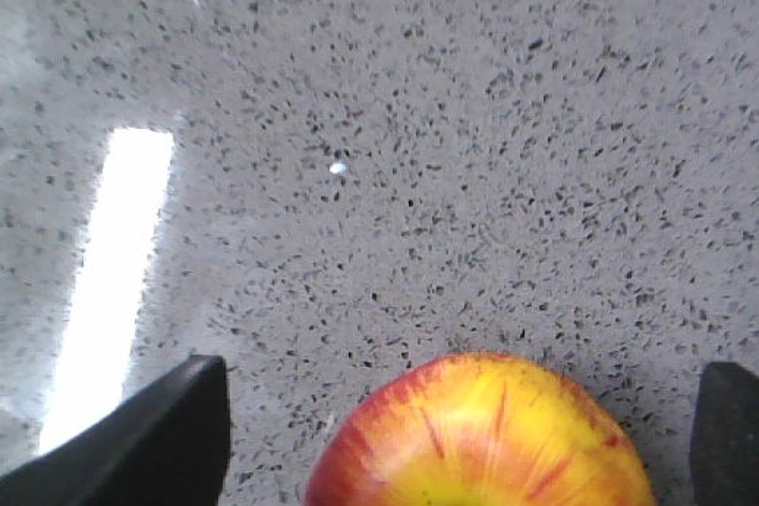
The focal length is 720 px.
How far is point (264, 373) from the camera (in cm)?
19.5
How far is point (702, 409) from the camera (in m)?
0.114
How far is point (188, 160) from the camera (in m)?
0.209
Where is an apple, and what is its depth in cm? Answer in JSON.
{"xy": [479, 481], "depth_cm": 12.9}
